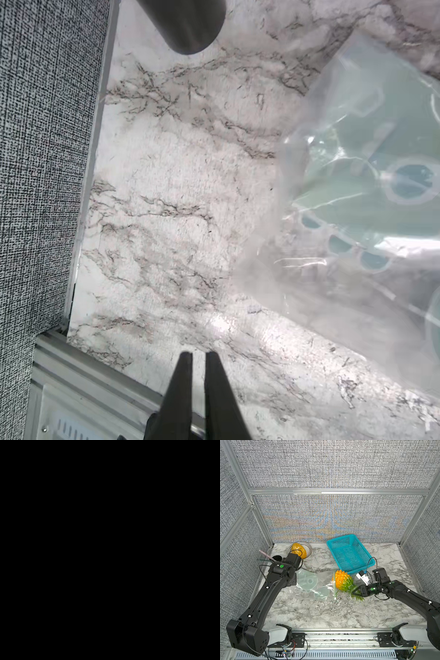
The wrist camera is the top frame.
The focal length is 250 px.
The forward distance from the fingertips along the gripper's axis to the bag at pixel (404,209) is 141mm.
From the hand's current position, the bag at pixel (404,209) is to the right.
